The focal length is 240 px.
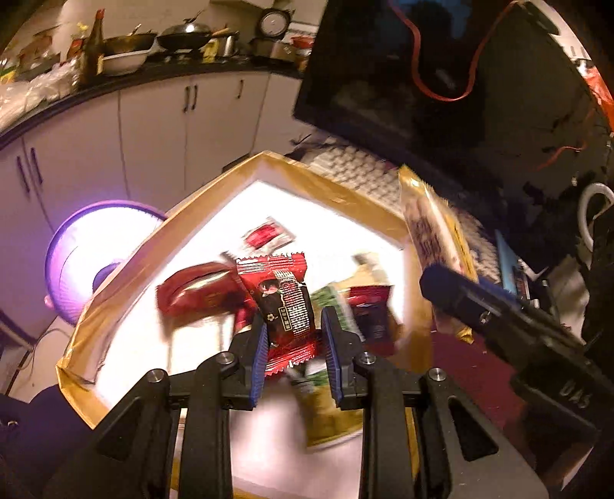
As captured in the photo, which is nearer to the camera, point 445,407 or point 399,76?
point 445,407

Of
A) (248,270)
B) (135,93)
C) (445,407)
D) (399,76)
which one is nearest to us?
(445,407)

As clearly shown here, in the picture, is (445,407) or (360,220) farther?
(360,220)

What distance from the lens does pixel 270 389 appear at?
145 millimetres

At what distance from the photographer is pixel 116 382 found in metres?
0.108

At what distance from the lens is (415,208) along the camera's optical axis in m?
0.117

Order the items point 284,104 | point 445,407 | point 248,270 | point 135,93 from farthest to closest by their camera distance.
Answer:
1. point 284,104
2. point 135,93
3. point 248,270
4. point 445,407

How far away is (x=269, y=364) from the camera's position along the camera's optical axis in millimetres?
108

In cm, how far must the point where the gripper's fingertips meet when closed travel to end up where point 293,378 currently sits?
5.7

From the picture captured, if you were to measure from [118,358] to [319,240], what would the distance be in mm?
227

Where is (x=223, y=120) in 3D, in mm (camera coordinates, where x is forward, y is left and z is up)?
(1173, 415, 759)

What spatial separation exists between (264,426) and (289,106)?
1.689m

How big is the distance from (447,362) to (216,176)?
1.531 metres

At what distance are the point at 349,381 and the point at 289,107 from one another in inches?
66.33

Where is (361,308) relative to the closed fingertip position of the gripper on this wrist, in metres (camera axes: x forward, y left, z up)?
(0.011, -0.041, 0.000)

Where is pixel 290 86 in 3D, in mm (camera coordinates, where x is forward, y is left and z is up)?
(1302, 38, 1105)

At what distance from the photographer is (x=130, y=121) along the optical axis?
0.622 metres

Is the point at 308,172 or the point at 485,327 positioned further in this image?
the point at 308,172

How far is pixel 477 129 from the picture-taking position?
27.4cm

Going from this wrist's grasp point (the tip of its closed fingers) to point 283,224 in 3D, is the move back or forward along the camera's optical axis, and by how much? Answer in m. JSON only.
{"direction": "forward", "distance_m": 0.134}

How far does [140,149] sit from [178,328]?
3.124ft

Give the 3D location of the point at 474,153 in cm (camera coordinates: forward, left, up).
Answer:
(30.6, -31.8, 17.6)

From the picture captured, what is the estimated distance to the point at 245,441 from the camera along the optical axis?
0.115 meters

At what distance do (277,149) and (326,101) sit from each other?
1388 mm

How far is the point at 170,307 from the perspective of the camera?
0.133m

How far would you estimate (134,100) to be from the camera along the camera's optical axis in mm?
579

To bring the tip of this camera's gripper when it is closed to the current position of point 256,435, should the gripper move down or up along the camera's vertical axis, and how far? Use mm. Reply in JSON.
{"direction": "down", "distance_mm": 85}
